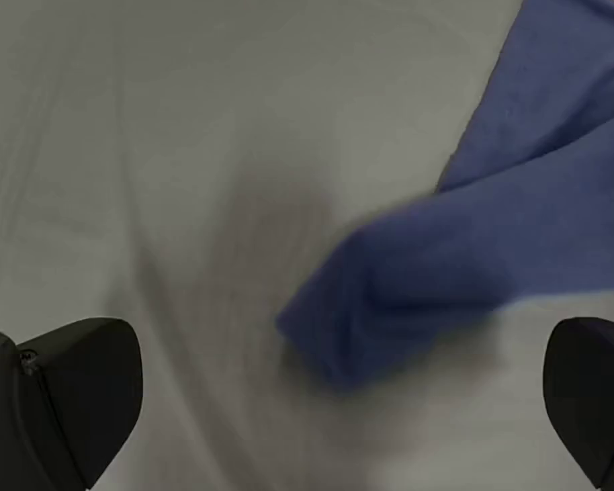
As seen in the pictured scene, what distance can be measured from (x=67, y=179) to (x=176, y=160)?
6.1 centimetres

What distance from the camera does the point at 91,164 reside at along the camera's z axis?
0.178 m

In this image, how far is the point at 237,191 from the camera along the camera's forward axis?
0.178m

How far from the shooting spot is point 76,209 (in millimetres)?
169

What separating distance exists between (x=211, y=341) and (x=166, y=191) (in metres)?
0.073

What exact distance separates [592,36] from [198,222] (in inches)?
13.73

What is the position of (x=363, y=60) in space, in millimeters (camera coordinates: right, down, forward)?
(35, -115, 217)

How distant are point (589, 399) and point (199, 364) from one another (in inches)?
5.16

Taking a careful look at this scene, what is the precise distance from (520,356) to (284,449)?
10.6 cm

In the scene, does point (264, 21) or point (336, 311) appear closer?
point (336, 311)

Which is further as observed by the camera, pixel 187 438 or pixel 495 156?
pixel 495 156

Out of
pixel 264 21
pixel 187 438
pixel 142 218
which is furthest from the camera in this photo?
pixel 264 21

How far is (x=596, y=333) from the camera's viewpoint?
0.067m

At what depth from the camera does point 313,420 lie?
142mm

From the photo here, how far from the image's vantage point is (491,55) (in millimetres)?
228

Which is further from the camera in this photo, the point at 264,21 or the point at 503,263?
the point at 264,21

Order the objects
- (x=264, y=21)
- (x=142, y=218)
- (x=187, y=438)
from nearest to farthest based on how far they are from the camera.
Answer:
(x=187, y=438) → (x=142, y=218) → (x=264, y=21)

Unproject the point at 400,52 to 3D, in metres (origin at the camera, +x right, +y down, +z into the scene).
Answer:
(0.061, -0.125, 0.221)

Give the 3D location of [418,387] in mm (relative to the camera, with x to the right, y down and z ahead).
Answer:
(43, 60, 148)

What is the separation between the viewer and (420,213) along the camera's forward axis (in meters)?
0.168

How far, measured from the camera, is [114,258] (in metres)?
0.161

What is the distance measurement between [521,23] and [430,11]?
0.271 feet

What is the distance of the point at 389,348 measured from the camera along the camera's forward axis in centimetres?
15.3
